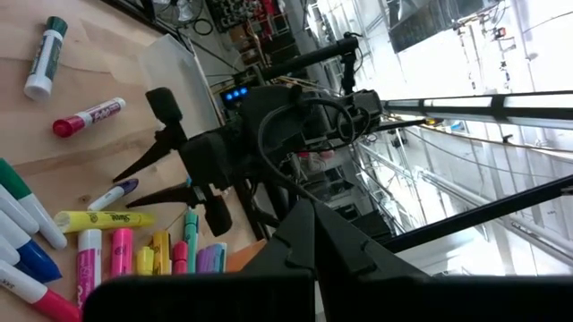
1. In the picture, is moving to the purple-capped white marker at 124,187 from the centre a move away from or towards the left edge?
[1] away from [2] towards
[2] towards
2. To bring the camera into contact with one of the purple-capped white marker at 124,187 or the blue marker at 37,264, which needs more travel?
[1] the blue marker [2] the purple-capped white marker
[2] the purple-capped white marker
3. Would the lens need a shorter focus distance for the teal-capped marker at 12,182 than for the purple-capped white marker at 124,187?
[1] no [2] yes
[2] yes
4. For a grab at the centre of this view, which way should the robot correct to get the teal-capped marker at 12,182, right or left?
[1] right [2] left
[2] left
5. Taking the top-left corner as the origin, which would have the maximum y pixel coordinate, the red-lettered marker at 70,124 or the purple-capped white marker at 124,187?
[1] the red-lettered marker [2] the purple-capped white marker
[2] the purple-capped white marker
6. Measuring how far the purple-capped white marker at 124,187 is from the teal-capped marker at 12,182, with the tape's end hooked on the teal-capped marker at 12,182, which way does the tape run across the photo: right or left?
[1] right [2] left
[1] right
